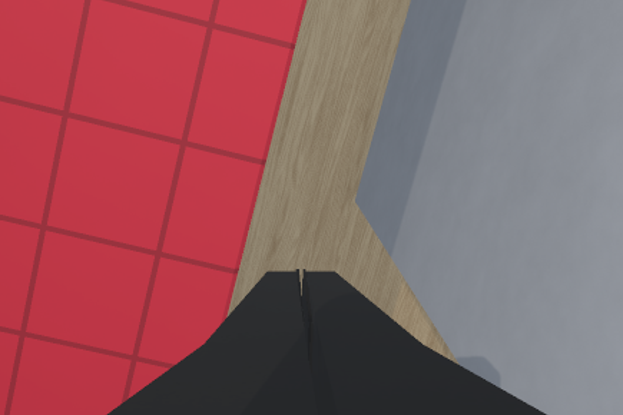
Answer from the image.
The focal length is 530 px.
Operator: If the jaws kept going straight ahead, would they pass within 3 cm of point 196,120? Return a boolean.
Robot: false
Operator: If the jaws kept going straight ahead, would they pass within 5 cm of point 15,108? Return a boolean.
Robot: false
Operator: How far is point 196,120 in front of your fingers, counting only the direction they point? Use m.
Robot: 0.116 m
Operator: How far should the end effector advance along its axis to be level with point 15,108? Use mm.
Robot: 116 mm
